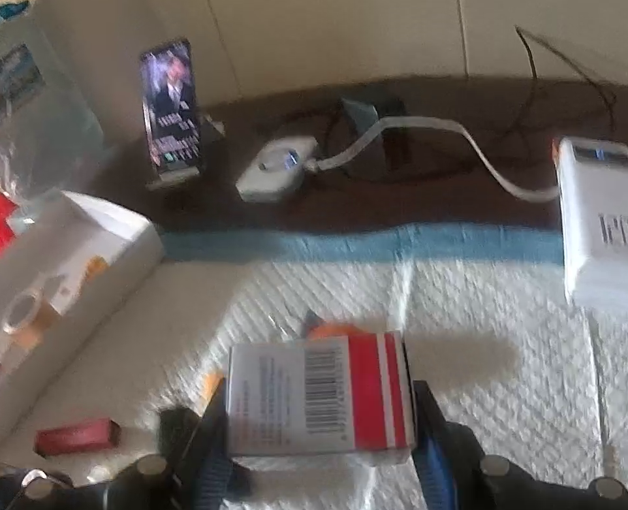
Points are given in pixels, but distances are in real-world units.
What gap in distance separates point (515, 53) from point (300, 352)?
0.591 m

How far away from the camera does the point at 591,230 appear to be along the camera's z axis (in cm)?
20.2

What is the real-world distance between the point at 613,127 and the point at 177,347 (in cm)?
49.8

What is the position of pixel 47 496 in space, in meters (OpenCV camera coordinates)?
(-0.057, 0.049, 0.059)

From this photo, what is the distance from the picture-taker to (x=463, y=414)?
0.617 feet

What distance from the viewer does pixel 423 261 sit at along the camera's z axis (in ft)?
0.895

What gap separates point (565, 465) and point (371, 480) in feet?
0.326

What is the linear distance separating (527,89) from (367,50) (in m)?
0.250

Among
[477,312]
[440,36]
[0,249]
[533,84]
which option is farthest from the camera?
[0,249]

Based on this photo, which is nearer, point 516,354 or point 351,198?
point 516,354

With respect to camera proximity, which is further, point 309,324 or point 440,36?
point 440,36

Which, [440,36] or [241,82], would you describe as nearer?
[440,36]

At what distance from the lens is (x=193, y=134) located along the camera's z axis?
0.443m

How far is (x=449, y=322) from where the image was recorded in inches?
9.16

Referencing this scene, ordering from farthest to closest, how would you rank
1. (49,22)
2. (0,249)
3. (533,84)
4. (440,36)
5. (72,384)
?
(0,249) > (49,22) > (440,36) > (533,84) > (72,384)

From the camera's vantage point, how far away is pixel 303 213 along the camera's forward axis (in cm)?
35.0

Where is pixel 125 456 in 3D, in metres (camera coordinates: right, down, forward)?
(-0.123, 0.127, 0.215)

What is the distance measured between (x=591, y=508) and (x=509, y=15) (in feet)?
1.994

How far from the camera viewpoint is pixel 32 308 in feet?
0.930

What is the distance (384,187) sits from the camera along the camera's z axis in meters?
0.352

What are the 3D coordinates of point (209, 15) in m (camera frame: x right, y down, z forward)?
(-0.181, -0.414, 0.590)

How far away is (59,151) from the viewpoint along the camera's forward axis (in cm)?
67.9

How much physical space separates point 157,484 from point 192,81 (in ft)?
1.492
